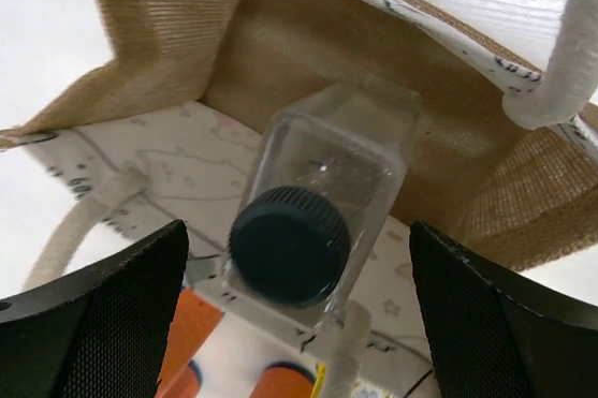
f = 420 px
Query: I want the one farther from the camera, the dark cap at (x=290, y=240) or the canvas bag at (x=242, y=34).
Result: the canvas bag
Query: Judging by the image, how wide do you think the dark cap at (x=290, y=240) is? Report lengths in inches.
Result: 1.3 inches
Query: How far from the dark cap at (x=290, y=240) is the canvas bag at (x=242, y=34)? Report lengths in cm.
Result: 20.5 centimetres
